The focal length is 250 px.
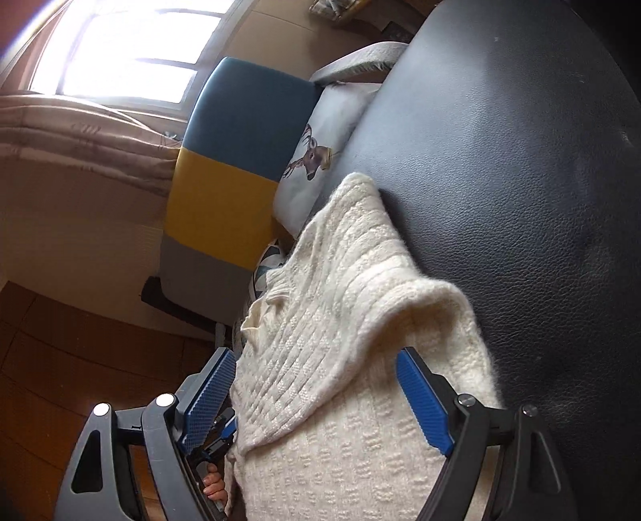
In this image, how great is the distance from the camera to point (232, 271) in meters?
1.001

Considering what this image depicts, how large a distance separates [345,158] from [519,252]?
0.255m

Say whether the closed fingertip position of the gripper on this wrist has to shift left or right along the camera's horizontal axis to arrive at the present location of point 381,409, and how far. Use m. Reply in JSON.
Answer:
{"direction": "right", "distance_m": 0.041}

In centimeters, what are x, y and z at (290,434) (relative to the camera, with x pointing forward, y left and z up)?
(22.5, 2.6, -16.5)

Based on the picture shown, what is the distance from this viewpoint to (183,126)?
81.6 cm

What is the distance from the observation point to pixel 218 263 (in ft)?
3.202

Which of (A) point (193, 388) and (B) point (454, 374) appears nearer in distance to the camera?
(A) point (193, 388)

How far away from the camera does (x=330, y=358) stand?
0.196 meters

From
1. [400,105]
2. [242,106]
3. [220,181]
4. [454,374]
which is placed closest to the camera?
[454,374]

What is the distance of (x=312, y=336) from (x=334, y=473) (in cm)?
13.0

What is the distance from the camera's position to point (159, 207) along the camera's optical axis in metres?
1.013

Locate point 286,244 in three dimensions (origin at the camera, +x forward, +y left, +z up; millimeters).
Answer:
(919, 109, 132)

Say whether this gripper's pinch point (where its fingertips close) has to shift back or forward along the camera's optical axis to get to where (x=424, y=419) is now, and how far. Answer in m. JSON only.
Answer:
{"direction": "back", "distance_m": 0.052}

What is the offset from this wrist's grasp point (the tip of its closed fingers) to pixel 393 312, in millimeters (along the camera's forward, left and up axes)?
(3, -42, 18)

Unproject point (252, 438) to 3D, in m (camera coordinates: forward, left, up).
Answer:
(0.297, 0.092, -0.231)

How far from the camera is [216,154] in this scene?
73.2cm

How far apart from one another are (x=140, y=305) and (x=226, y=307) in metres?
0.745

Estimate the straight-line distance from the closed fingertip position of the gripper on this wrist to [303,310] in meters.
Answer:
0.138

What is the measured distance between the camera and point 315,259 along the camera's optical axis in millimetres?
256

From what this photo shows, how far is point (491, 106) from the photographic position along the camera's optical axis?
107mm

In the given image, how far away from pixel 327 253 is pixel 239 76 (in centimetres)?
79.9

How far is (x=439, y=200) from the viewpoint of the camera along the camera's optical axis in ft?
0.488

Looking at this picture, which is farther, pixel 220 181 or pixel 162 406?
pixel 220 181

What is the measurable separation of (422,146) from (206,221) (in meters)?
0.872

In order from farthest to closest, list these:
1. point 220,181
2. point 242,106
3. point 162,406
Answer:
point 220,181, point 242,106, point 162,406

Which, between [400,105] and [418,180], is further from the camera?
[400,105]
